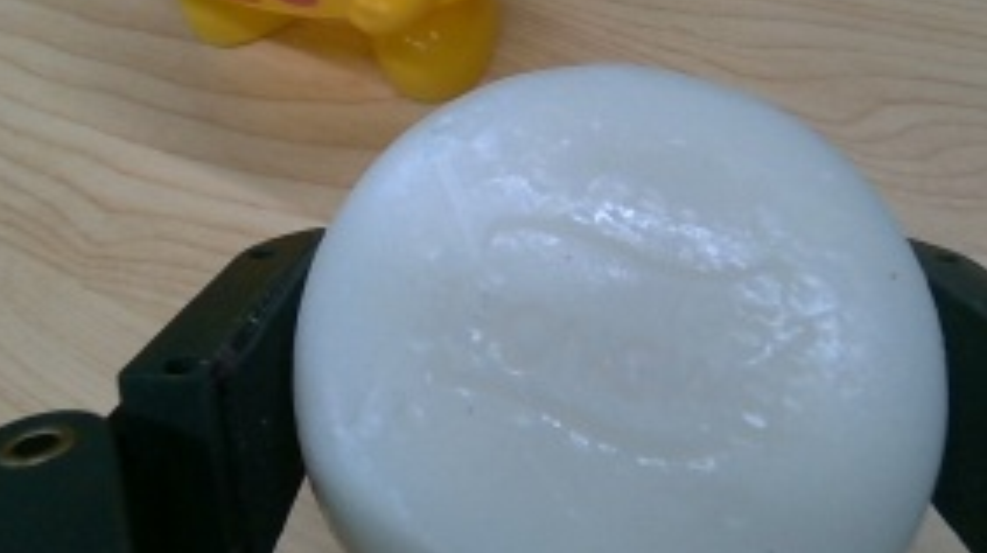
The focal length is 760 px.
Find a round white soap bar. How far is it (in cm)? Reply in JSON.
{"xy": [621, 351], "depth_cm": 6.9}
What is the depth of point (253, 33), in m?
0.200
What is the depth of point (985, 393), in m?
0.075
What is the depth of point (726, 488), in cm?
6.5
